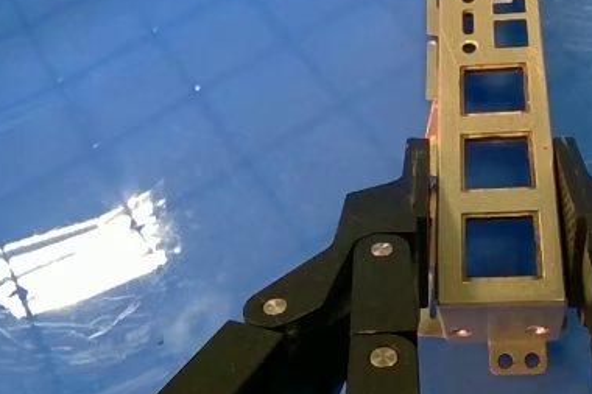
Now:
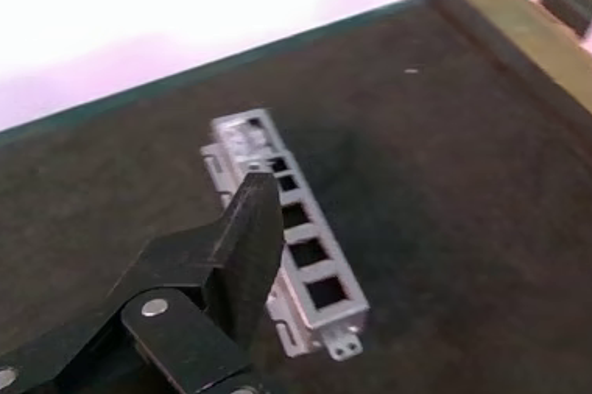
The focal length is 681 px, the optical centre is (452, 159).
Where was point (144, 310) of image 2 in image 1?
on the gripper
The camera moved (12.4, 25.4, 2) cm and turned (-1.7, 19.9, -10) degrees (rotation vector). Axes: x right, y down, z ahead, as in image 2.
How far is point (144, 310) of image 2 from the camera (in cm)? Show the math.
Match in image 1: it moves with the camera, so can't triangulate
Depth by eye ≈ 10.6 cm
